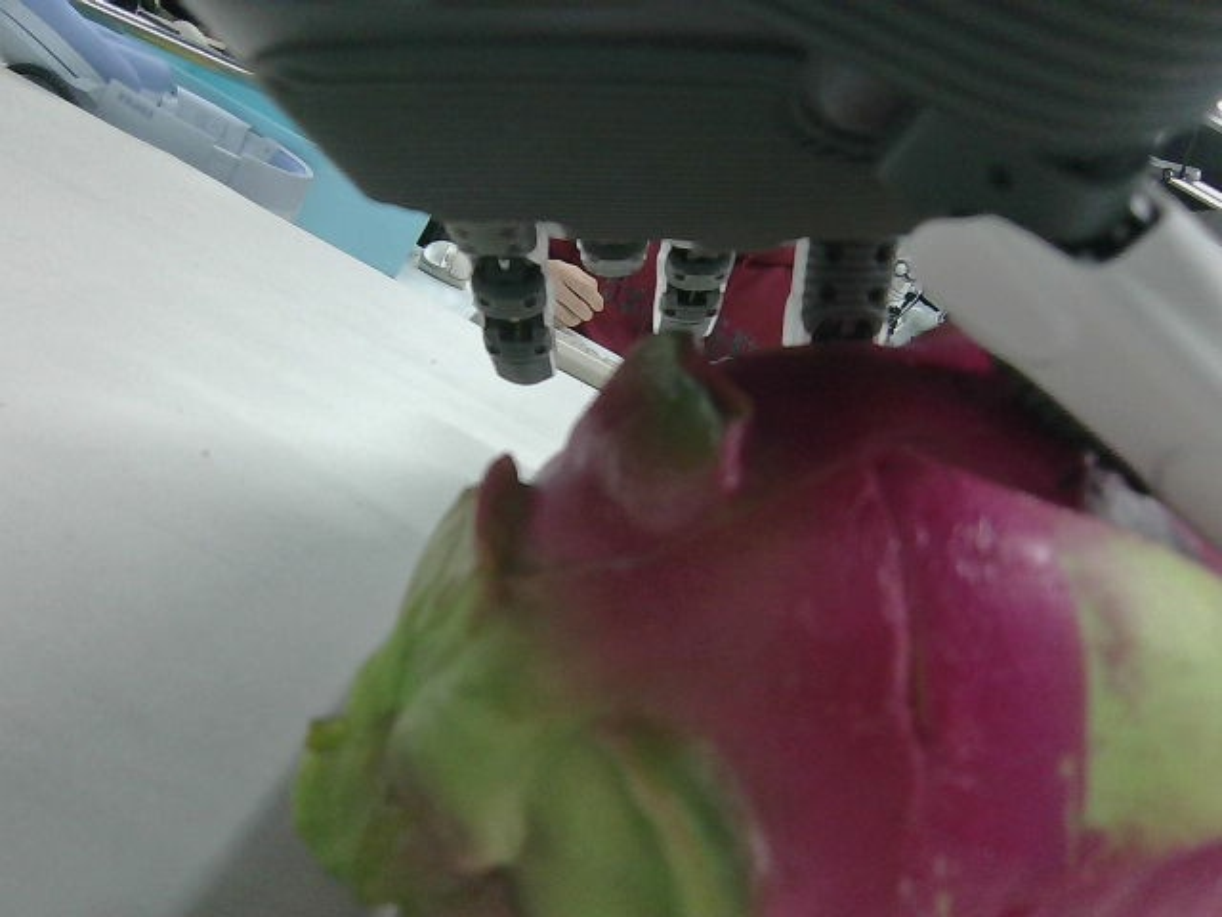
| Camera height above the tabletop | 3.9 in. |
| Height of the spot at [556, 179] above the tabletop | 3.8 in. |
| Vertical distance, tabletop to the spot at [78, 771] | 0.0 in. |
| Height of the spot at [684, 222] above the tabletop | 3.9 in. |
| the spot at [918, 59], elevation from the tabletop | 4.6 in. |
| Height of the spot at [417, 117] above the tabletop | 3.8 in. |
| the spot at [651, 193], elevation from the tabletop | 3.9 in. |
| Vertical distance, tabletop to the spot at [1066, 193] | 4.6 in. |
